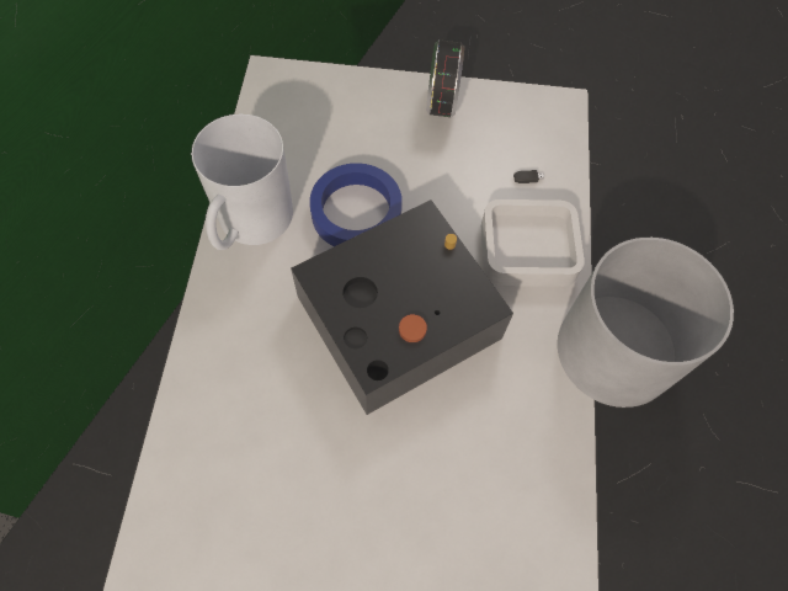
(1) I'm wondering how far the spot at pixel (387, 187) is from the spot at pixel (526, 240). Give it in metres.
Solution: 0.165 m
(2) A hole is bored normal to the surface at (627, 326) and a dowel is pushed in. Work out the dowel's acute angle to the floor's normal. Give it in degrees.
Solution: 0°
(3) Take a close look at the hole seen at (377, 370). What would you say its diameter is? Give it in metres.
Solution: 0.020 m
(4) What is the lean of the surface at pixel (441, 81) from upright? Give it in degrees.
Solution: 42°
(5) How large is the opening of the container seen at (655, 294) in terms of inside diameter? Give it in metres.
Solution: 0.118 m
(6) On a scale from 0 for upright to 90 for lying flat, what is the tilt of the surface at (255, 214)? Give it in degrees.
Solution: 2°
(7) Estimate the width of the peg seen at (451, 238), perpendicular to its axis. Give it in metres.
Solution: 0.011 m
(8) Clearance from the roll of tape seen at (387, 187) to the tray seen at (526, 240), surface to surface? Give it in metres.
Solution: 0.091 m
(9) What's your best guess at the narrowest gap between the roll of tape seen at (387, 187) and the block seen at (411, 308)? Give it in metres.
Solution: 0.011 m
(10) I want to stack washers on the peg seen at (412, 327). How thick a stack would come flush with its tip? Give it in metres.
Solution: 0.006 m
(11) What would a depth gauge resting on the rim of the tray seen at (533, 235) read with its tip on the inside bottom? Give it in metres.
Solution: 0.021 m
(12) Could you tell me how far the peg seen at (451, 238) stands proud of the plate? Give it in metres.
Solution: 0.011 m
